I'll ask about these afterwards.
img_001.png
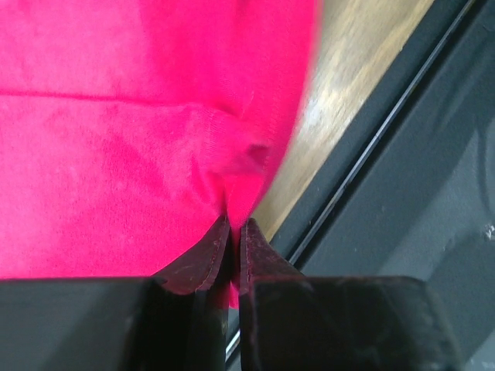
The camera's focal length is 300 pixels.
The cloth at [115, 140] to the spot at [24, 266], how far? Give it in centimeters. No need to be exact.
around 8 centimeters
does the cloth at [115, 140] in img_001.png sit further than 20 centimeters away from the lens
no
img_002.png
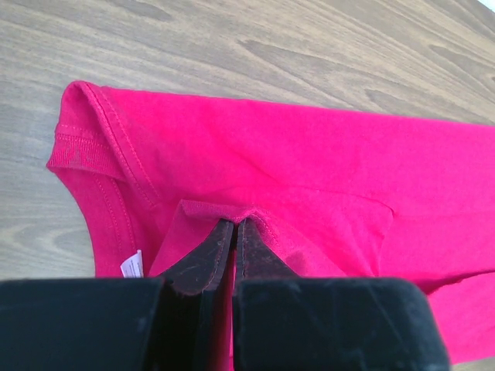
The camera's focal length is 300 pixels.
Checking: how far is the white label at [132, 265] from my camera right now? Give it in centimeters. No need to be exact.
around 19 centimeters
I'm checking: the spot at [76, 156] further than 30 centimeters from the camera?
no
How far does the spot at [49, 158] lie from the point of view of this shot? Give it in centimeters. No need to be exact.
around 18 centimeters
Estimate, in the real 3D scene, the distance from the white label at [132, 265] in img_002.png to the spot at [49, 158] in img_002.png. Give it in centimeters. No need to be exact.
around 8 centimeters
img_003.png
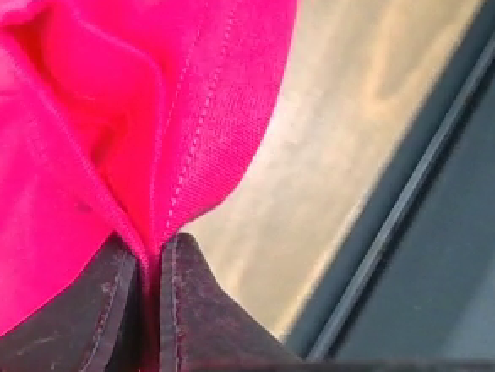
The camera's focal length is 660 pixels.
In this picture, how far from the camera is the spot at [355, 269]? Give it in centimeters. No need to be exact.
around 27 centimeters
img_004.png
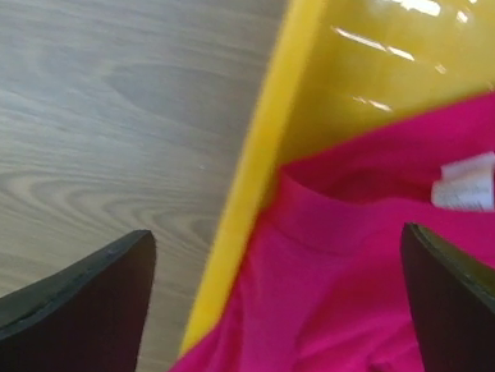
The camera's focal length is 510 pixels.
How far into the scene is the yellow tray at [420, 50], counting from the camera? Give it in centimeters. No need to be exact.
around 23 centimeters
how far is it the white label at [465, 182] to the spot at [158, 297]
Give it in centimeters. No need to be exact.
around 18 centimeters
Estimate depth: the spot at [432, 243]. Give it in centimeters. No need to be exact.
around 12 centimeters
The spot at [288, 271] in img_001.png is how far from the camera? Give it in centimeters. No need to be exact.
around 8 centimeters
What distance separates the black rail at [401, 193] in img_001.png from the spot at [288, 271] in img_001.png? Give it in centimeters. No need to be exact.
around 11 centimeters
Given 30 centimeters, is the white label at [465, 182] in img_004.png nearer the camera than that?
yes
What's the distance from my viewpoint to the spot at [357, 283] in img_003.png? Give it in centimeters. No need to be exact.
around 27 centimeters
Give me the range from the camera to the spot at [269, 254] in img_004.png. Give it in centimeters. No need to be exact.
around 20 centimeters
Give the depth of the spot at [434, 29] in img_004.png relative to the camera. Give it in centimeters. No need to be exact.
around 22 centimeters
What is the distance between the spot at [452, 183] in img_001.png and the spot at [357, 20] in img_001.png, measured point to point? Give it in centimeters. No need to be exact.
around 10 centimeters
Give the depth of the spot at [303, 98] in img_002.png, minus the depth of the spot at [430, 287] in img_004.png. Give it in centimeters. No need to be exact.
13 centimeters
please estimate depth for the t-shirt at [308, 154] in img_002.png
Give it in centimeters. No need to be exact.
around 24 centimeters
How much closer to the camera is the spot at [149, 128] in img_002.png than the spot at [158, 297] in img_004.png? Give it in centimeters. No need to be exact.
10 centimeters
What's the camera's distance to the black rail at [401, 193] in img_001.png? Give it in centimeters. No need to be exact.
around 16 centimeters
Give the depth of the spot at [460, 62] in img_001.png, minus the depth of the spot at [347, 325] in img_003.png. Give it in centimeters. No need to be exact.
-12 centimeters
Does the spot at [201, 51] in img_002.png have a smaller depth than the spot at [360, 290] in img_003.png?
yes
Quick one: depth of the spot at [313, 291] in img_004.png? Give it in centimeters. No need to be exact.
around 20 centimeters
